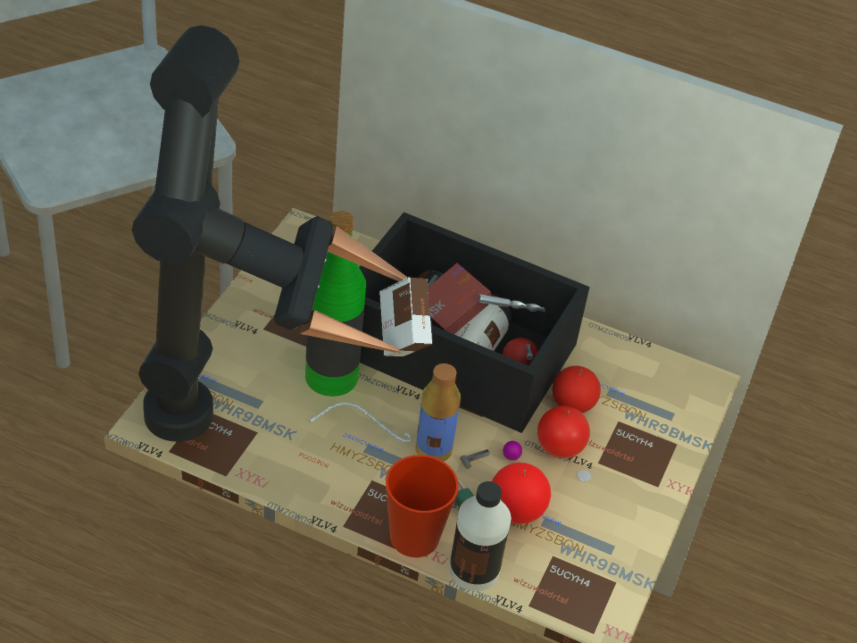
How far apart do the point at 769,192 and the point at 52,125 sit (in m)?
1.51

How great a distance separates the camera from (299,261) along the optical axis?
167.6 centimetres

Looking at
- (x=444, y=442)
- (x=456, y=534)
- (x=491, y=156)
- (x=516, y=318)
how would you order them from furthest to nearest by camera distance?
(x=491, y=156)
(x=516, y=318)
(x=444, y=442)
(x=456, y=534)

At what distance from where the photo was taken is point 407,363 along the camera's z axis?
2.08 meters

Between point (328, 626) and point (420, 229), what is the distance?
3.034 ft

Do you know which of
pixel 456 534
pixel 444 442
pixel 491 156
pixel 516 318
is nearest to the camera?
pixel 456 534

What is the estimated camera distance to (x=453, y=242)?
2.16 metres

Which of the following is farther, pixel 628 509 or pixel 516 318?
pixel 516 318

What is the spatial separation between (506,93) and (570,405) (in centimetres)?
50.8

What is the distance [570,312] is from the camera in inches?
81.47

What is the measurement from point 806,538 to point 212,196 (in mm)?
1785

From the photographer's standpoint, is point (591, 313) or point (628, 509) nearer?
point (628, 509)

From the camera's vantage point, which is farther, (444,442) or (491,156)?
(491,156)

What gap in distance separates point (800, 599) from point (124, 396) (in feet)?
4.70

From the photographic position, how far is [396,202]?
2497 mm

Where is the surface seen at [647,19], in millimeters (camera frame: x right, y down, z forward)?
(634, -874, 4270)

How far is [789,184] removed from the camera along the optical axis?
214.3cm

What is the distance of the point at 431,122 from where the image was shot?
2353 millimetres

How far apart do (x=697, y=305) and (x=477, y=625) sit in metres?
0.80

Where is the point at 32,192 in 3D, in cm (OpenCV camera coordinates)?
(-75.9, -24.7, 283.2)

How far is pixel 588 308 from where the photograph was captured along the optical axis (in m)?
2.47

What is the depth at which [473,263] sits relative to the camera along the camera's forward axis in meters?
2.17

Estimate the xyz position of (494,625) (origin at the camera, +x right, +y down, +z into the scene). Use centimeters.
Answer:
(12.4, 57.3, 278.5)
